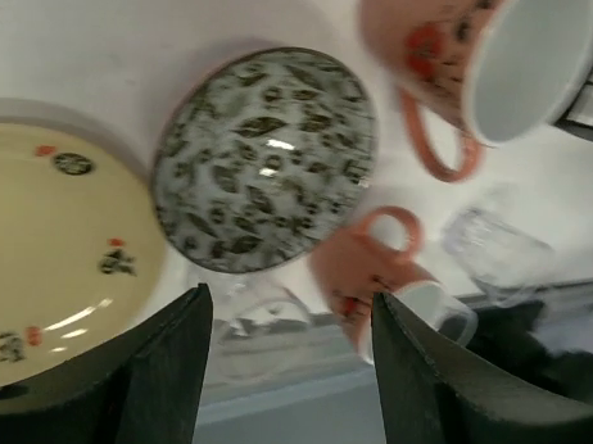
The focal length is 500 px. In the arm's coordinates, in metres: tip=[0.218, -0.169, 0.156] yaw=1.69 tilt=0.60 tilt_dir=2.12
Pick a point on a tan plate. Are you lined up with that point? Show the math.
Tan plate: at (34, 245)
Where the gripper would land if lowered straight down: (143, 121)
Offset right in the picture ≈ -0.067 m
Offset up in the picture ≈ -0.052 m
Picture right, in the arm's axes = (cos(yaw), sin(yaw)) = (cos(1.69), sin(1.69)) = (-0.119, 0.993)
Picture up, in the arm's axes = (-sin(yaw), cos(yaw)) = (-0.993, -0.119)
Move = offset right × picture right + offset up × picture up = -0.067 × (-0.119, 0.993) + (-0.052) × (-0.993, -0.119) = (0.060, -0.060) m
New position = tip + move = (0.218, -0.169) + (0.060, -0.060) = (0.278, -0.229) m
Length of the move = √(0.060² + (-0.060)²) = 0.085 m
Lined up (within 0.02 m)? 0.085 ≥ 0.02, so no
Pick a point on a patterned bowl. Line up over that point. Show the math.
Patterned bowl: at (265, 158)
Where the gripper would land if lowered straight down: (143, 121)
Offset right in the picture ≈ 0.061 m
Offset up in the picture ≈ -0.031 m
Picture right, in the arm's axes = (cos(yaw), sin(yaw)) = (cos(1.69), sin(1.69)) = (-0.119, 0.993)
Picture up, in the arm's axes = (-sin(yaw), cos(yaw)) = (-0.993, -0.119)
Move = offset right × picture right + offset up × picture up = 0.061 × (-0.119, 0.993) + (-0.031) × (-0.993, -0.119) = (0.024, 0.064) m
New position = tip + move = (0.218, -0.169) + (0.024, 0.064) = (0.242, -0.105) m
Length of the move = √(0.024² + 0.064²) = 0.068 m
Lined up before moving (within 0.02 m)? 0.068 ≥ 0.02, so no
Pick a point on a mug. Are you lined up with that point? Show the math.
Mug: at (487, 37)
Where the gripper would land if lowered straight down: (143, 121)
Offset right in the picture ≈ 0.115 m
Offset up in the picture ≈ 0.050 m
Picture right, in the arm's axes = (cos(yaw), sin(yaw)) = (cos(1.69), sin(1.69)) = (-0.119, 0.993)
Picture up, in the arm's axes = (-sin(yaw), cos(yaw)) = (-0.993, -0.119)
Move = offset right × picture right + offset up × picture up = 0.115 × (-0.119, 0.993) + 0.050 × (-0.993, -0.119) = (-0.063, 0.108) m
New position = tip + move = (0.218, -0.169) + (-0.063, 0.108) = (0.155, -0.061) m
Length of the move = √((-0.063)² + 0.108²) = 0.125 m
Lined up (within 0.02 m)? 0.125 ≥ 0.02, so no
